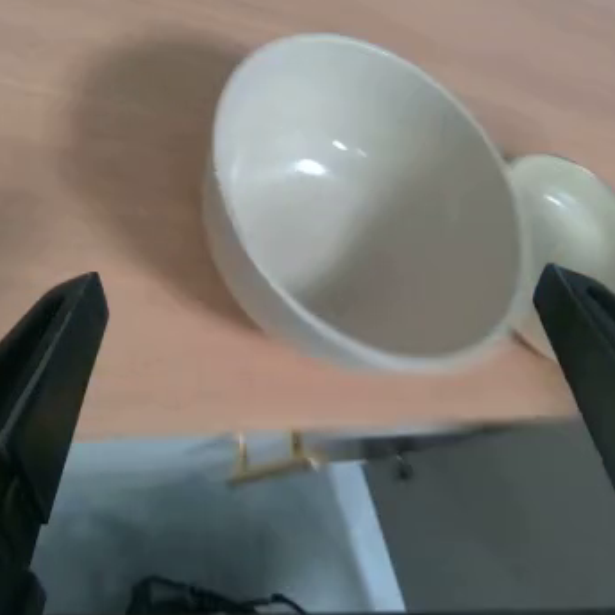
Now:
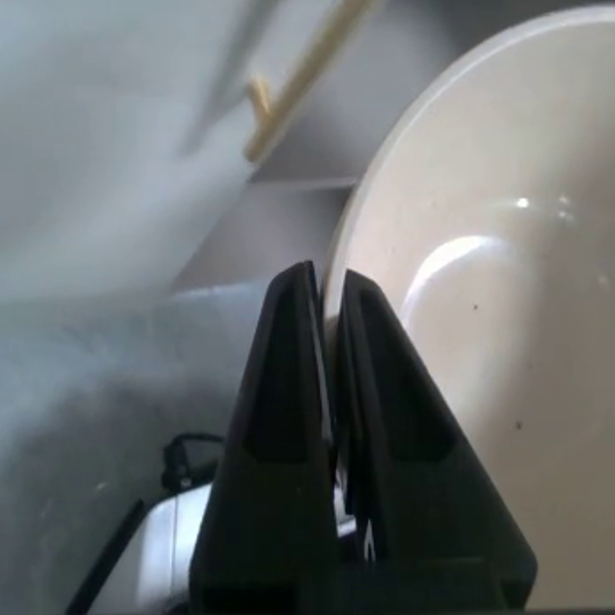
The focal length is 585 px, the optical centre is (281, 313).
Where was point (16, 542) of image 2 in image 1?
out of view
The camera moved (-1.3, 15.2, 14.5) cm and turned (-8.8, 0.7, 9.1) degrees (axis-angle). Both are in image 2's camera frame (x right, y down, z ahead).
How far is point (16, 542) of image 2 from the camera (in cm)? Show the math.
Same point in image 1: out of view, so can't triangulate
Depth by eye ≈ 69.8 cm
